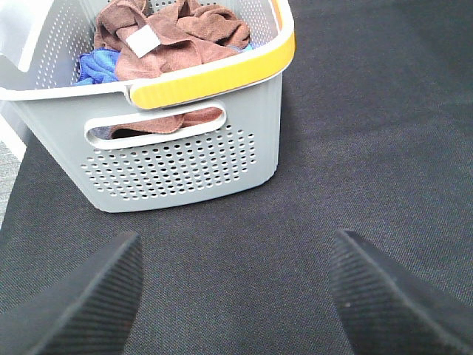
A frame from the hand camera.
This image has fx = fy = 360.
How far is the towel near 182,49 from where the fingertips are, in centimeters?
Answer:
38.2 centimeters.
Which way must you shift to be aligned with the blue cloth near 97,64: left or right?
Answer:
Left.
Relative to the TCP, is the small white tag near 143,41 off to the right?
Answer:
No.
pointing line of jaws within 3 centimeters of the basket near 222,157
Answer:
No.
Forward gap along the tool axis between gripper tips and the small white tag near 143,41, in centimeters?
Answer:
36.9 centimeters.
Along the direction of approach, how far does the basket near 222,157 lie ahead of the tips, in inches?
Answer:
9.9 inches.
